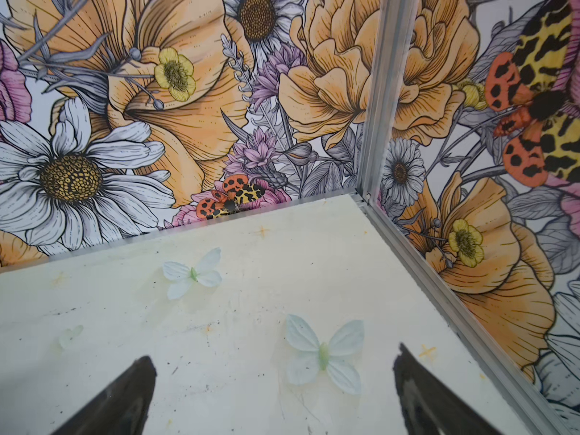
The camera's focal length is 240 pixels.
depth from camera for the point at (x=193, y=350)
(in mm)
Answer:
306 mm
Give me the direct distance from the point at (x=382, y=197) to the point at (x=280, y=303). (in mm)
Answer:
337 mm
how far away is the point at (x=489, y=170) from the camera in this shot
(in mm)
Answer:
316 mm
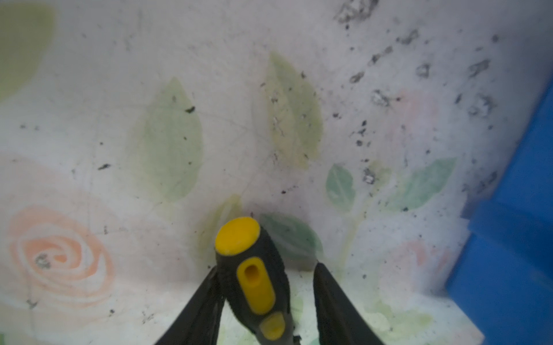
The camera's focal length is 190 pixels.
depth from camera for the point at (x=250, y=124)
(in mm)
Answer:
77 mm
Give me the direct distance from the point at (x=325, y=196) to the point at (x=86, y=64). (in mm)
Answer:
102 mm
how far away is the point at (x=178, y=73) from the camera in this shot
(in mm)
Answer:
70 mm
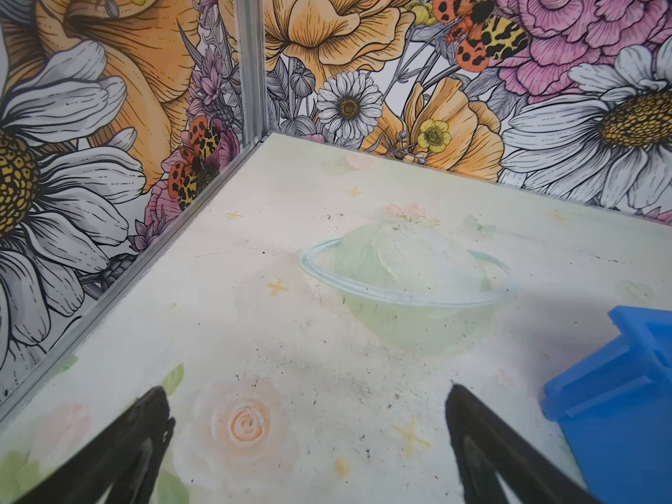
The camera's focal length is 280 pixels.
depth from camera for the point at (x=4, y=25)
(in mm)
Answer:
184 mm
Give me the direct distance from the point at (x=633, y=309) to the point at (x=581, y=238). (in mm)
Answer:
294 mm
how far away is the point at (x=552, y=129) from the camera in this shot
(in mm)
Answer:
499 mm
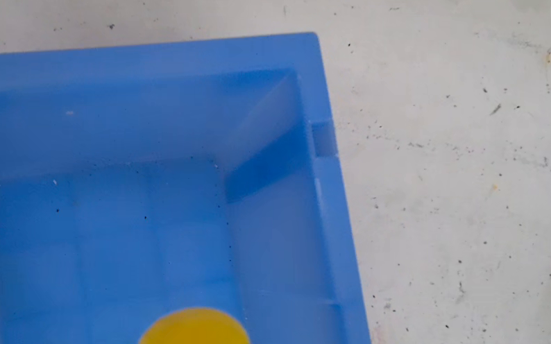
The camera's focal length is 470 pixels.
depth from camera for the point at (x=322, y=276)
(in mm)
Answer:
174 mm
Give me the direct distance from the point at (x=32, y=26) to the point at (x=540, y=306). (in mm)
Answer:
358 mm
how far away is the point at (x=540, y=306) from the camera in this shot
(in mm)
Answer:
333 mm
